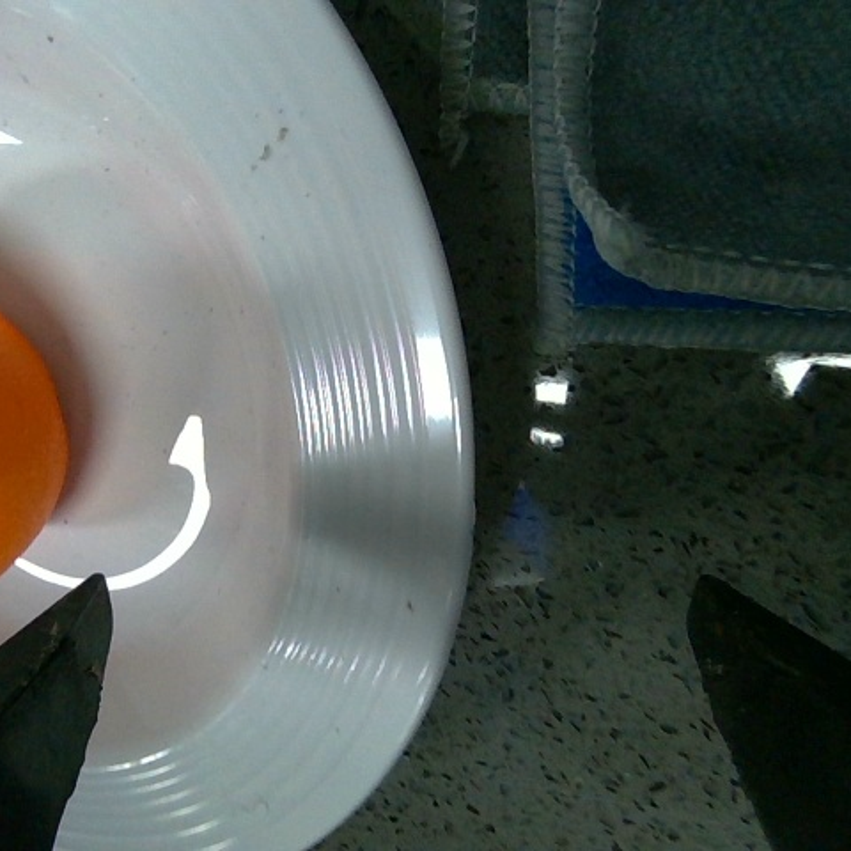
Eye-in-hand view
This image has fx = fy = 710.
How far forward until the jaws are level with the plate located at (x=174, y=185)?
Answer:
5.2 centimetres.
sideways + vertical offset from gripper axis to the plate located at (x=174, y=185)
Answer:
The gripper should go 3.5 centimetres left and 4.6 centimetres up.
